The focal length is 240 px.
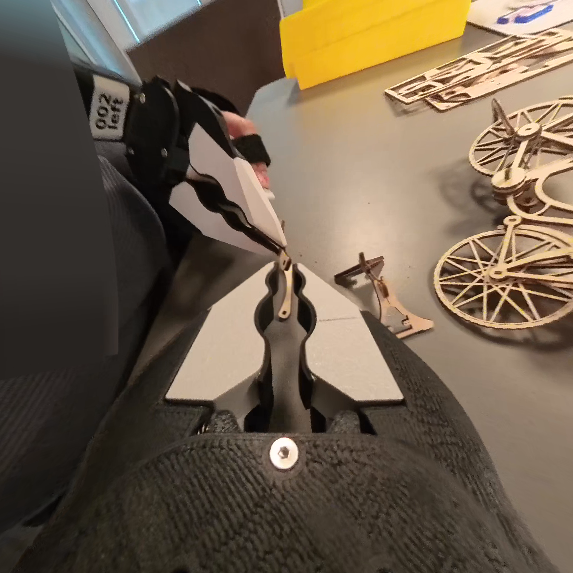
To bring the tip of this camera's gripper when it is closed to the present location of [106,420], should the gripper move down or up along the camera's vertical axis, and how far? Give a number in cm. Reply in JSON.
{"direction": "down", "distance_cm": 4.7}

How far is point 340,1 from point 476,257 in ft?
1.50

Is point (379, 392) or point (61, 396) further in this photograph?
point (61, 396)

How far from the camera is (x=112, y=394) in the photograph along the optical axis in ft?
0.64

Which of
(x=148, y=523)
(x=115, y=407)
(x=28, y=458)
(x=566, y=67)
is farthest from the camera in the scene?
(x=566, y=67)

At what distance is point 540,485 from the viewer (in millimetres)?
100

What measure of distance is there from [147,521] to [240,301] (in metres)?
0.07

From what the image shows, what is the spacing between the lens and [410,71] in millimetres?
361

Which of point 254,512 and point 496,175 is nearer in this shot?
point 254,512

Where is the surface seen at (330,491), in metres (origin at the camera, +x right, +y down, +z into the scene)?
(0.008, 0.038, 0.045)

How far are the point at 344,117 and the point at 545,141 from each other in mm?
256

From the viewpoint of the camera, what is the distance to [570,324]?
12.7 centimetres

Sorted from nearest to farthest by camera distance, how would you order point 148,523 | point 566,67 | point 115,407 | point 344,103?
point 148,523 < point 115,407 < point 566,67 < point 344,103

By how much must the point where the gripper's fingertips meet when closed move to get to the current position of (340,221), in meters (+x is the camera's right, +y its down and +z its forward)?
(0.052, -0.049, 0.077)

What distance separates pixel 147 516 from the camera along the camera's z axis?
1.65 inches

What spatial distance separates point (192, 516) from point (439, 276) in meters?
0.17

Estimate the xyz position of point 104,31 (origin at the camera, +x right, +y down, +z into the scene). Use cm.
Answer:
(-226.2, -317.0, 298.5)

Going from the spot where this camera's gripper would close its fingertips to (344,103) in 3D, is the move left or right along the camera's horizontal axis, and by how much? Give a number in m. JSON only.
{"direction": "right", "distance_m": 0.091}

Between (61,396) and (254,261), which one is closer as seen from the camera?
(61,396)

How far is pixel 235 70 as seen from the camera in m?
2.04

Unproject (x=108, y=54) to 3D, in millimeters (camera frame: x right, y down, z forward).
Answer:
(-2284, -2982, 3089)

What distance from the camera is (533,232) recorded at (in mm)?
142

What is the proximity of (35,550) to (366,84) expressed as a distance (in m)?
0.54

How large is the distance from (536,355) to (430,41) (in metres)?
0.51

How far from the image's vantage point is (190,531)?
0.133 ft

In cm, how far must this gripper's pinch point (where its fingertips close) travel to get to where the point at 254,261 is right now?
9.2

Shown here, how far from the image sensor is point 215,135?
0.16 m
